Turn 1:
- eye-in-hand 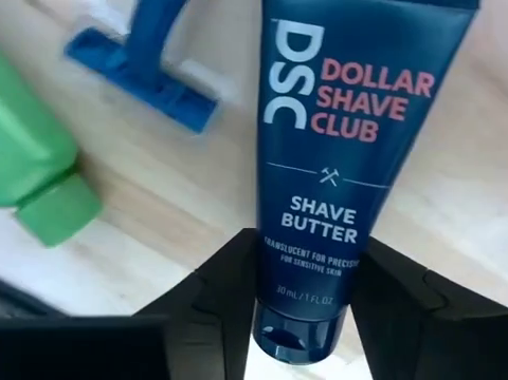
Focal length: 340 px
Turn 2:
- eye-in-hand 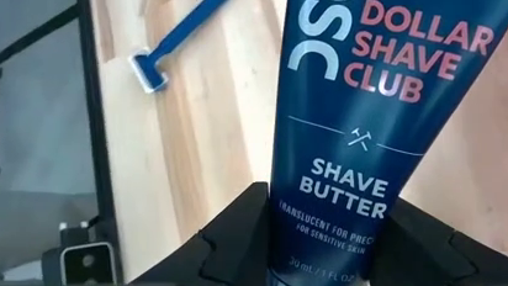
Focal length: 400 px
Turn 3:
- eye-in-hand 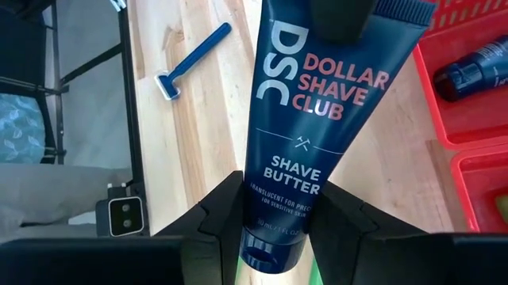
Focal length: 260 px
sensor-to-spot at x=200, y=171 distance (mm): 306
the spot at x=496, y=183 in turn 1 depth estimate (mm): 88
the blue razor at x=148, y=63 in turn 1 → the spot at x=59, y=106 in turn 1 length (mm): 39
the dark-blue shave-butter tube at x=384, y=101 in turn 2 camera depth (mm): 72
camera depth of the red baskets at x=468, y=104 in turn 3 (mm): 199
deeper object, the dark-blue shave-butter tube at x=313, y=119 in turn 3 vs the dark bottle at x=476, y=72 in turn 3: dark bottle
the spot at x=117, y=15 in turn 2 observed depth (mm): 383
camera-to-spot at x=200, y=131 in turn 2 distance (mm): 321
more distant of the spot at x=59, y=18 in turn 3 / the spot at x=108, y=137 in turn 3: spot at x=59, y=18 in turn 3
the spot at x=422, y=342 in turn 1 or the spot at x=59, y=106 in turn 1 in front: spot at x=422, y=342 in turn 1
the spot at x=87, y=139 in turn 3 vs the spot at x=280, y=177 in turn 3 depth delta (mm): 1694
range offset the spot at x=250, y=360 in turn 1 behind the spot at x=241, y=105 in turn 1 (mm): 61
